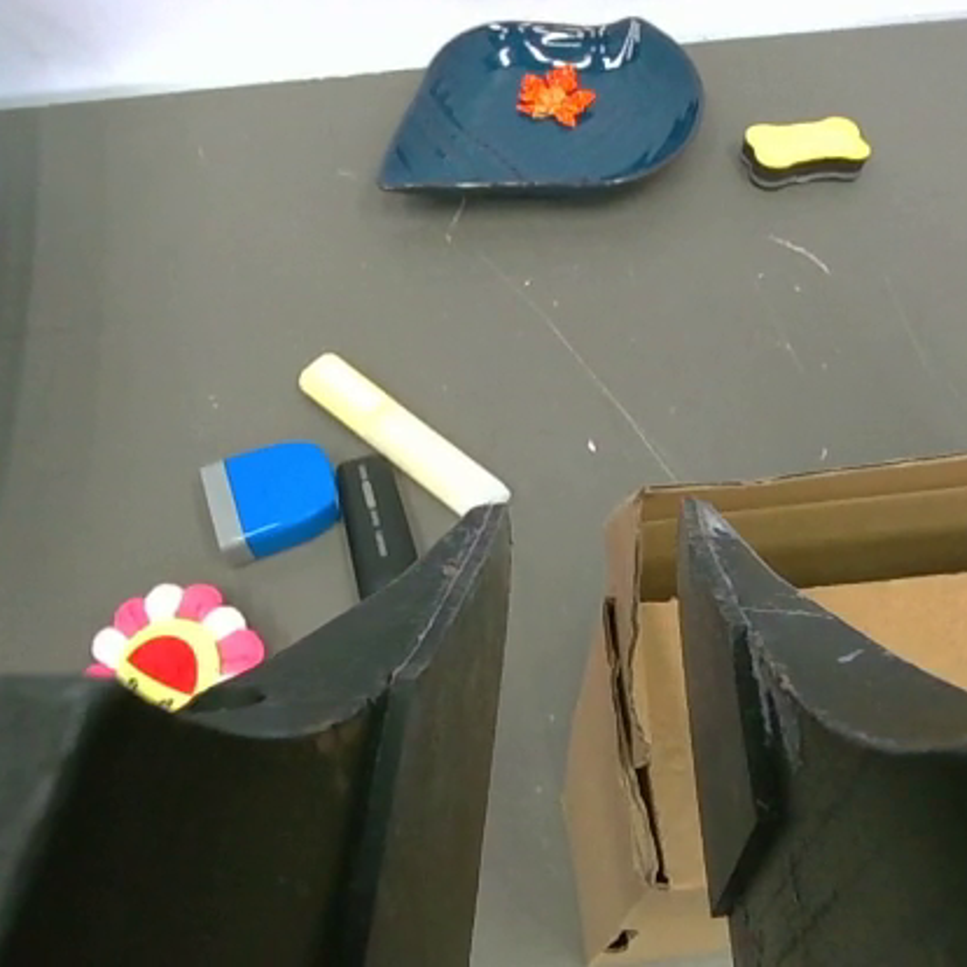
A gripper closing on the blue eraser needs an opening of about 5.3 cm.
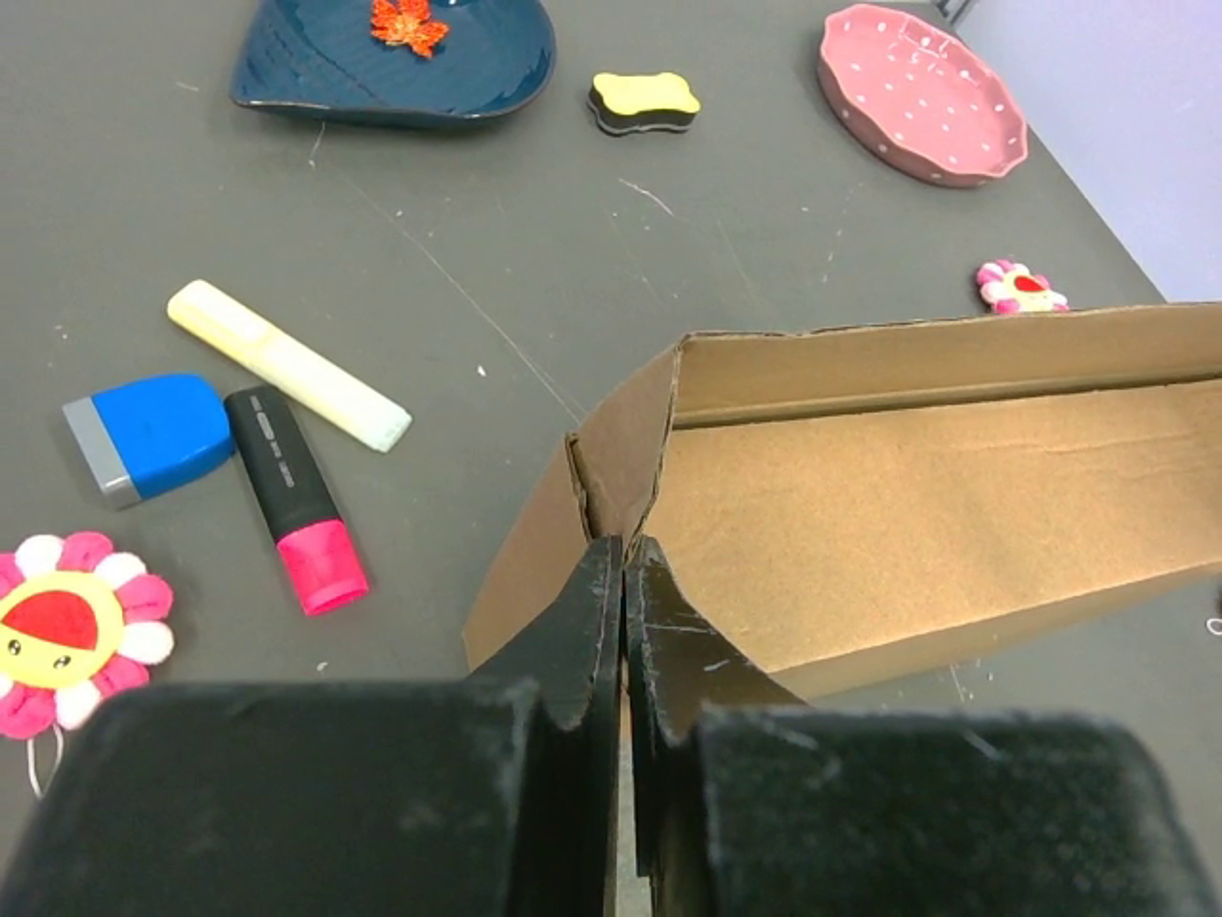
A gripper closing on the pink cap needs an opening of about 2.7 cm.
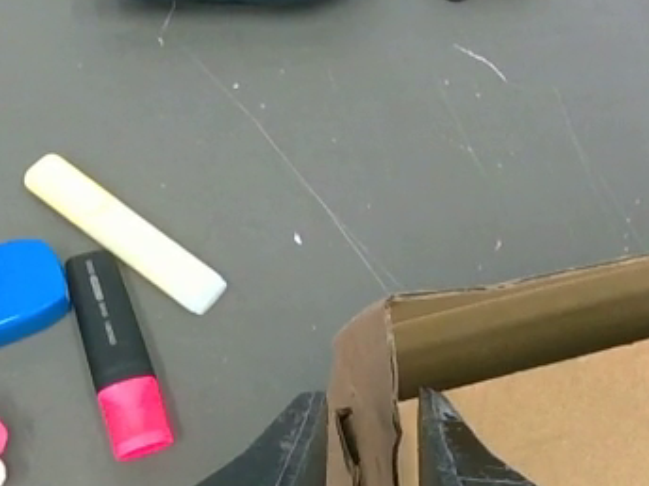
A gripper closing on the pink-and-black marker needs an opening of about 2.8 cm.
